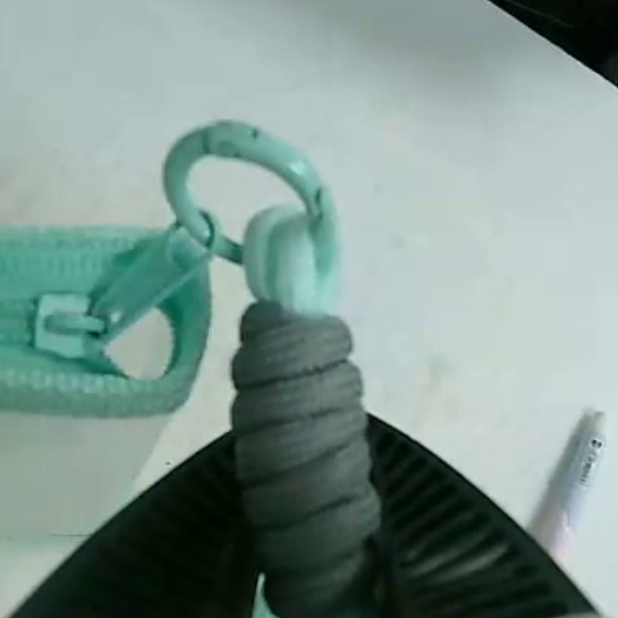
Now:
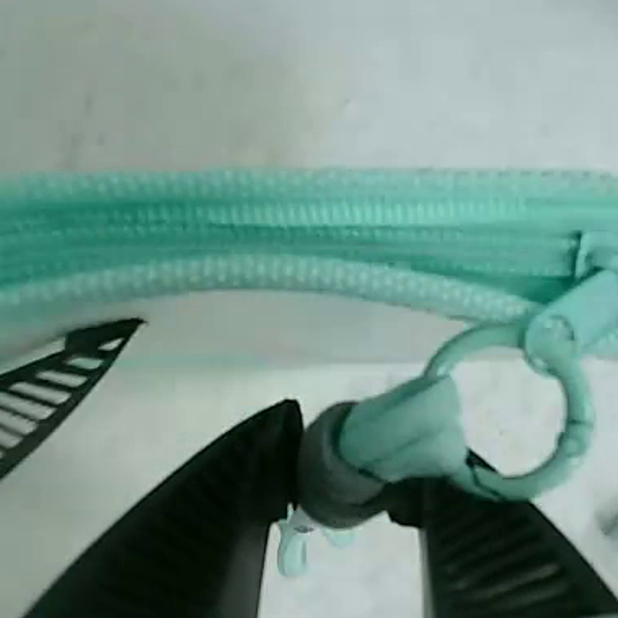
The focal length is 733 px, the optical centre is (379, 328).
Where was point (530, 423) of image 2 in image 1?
hidden
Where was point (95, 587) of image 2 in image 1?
on the gripper
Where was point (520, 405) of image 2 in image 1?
hidden
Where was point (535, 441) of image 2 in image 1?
hidden
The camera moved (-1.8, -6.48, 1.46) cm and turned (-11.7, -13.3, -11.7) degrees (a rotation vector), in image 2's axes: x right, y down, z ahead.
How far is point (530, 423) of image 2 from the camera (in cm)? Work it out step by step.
Match in image 1: hidden, so can't triangulate
Estimated depth ≈ 31.5 cm
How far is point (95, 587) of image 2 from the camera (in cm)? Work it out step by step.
Match in image 1: it moves with the camera, so can't triangulate
Estimated depth ≈ 8.9 cm
